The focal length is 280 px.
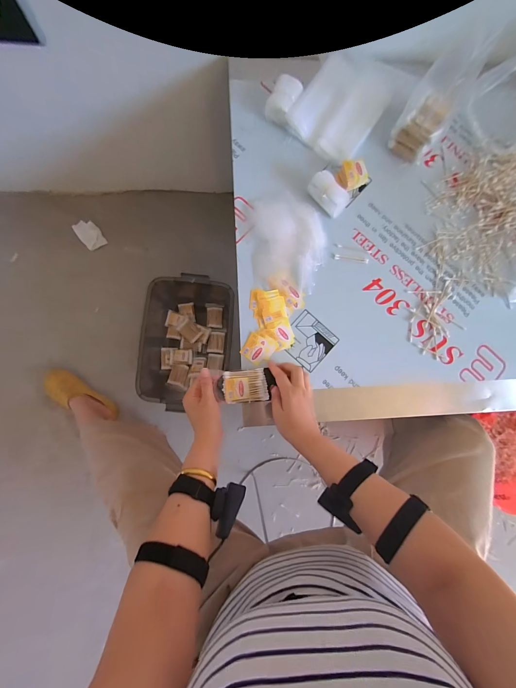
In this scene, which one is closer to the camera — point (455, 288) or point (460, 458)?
point (460, 458)

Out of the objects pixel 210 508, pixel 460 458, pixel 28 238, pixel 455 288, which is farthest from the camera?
pixel 28 238

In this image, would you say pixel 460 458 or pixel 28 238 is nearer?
pixel 460 458

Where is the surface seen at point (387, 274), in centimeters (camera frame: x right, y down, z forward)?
(27.2, -14.6, 58.1)

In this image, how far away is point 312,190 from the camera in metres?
0.563

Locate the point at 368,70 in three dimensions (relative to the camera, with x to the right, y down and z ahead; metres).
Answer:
(0.244, -0.608, 0.616)

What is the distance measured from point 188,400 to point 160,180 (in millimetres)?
970

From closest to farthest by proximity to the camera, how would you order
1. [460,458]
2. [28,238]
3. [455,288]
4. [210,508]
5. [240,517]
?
[210,508] < [460,458] < [455,288] < [240,517] < [28,238]

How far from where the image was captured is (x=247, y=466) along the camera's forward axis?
3.156 feet

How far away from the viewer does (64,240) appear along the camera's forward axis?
44.61 inches

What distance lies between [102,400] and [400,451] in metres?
0.880

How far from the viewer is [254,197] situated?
22.77 inches

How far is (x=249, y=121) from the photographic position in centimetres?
60.6

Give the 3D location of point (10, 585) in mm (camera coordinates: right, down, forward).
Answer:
(-1473, 1436, 1649)

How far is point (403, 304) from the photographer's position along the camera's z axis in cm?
57.4

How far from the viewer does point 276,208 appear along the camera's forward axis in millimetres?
571

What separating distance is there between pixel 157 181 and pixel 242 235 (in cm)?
74.6

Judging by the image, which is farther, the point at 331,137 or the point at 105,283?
the point at 105,283

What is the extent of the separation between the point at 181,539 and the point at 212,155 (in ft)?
3.613

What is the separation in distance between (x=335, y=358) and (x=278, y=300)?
0.163m

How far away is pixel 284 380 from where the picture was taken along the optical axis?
480 mm

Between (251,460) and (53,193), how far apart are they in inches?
48.82

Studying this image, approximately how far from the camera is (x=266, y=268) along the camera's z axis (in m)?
0.559
